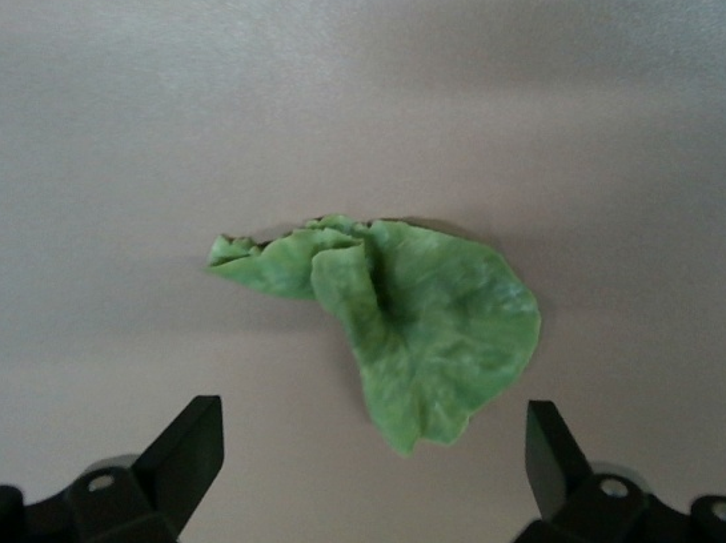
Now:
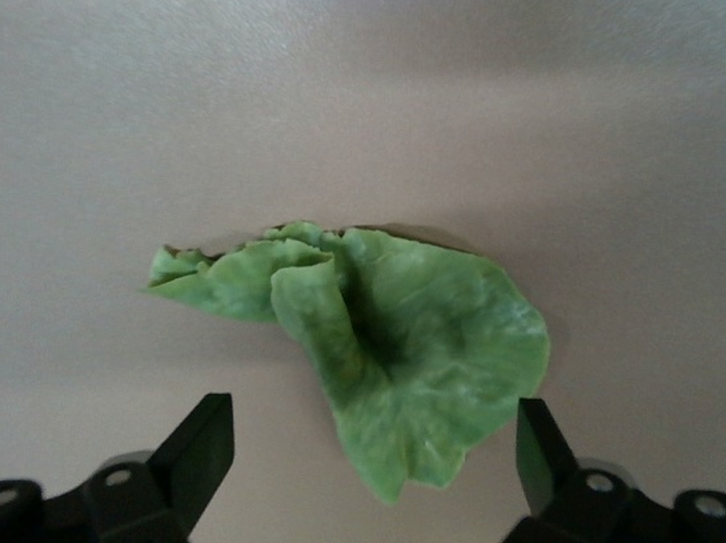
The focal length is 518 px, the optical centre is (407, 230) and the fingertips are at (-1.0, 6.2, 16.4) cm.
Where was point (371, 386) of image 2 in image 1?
[392, 351]
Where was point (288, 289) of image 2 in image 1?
[326, 268]
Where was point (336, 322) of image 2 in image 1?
[365, 296]
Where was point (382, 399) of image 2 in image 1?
[401, 364]
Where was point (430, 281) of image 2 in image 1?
[442, 263]
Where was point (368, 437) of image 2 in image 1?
[388, 394]
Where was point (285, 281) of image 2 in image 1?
[324, 261]
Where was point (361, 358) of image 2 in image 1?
[385, 327]
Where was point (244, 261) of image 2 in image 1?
[291, 245]
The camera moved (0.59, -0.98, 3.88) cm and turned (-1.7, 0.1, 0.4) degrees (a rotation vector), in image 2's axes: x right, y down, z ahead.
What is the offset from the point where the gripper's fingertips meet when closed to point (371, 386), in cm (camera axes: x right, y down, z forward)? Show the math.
Same point in image 1: (392, 351)
Lens distortion: small
Without the rotation = (392, 351) rotated by (1.7, -0.1, -0.4) degrees = (392, 335)
Parallax in y = 335 - 386 = -51 px
Pixels from centre = 335 - 230 = 105 px
Depth = (focal length * move down - pixels from centre * move ahead) / parallax = (518 * (-0.98) - 105 * 3.88) / (-51) = (-507.64 - 407.4) / (-51) = -915.04 / (-51) = 17.9 cm
Right of the camera = (x - centre x) * depth / focal length = (371 - 407) * 17.9 / 518 = -1.2 cm
Down from the camera = (y - centre y) * depth / focal length = (386 - 230) * 17.9 / 518 = 5.4 cm
Offset = (right, down, depth) - fingertips = (-1.2, 5.4, 17.9) - (-1.0, 6.2, 16.4) = (-0.2, -0.8, 1.5) cm
Would the fingertips close on that exact spot? no
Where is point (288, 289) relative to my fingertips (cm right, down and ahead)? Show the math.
Same point in image 1: (326, 268)
Lens distortion: small
Without the rotation = (326, 268) rotated by (1.7, -0.1, -0.4) degrees = (325, 253)
Parallax in x = 325 - 288 = 37 px
Pixels from centre = 325 - 407 = -82 px
Depth = (focal length * move right - pixels from centre * move ahead) / parallax = (518 * 0.59 - (-82) * 3.88) / 37 = (305.62 - (-318.16)) / 37 = 623.78 / 37 = 16.9 cm
Right of the camera = (x - centre x) * depth / focal length = (288 - 407) * 16.9 / 518 = -3.9 cm
Down from the camera = (y - centre y) * depth / focal length = (289 - 230) * 16.9 / 518 = 1.9 cm
Offset = (right, down, depth) - fingertips = (-3.9, 1.9, 16.9) - (-1.0, 6.2, 16.4) = (-2.9, -4.3, 0.5) cm
Would the fingertips close on that exact spot? no
